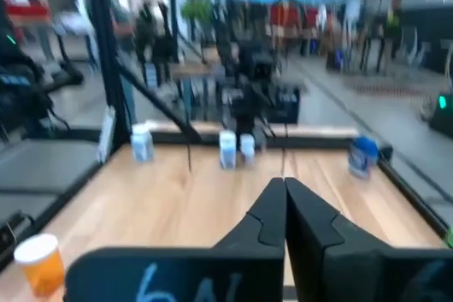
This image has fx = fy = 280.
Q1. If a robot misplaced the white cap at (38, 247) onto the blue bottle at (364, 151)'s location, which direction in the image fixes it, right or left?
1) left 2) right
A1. 1)

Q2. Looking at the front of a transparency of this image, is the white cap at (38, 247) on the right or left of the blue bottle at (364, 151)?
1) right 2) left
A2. 2)

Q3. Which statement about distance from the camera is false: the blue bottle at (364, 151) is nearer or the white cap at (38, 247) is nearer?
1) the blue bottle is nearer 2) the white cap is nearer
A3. 1)

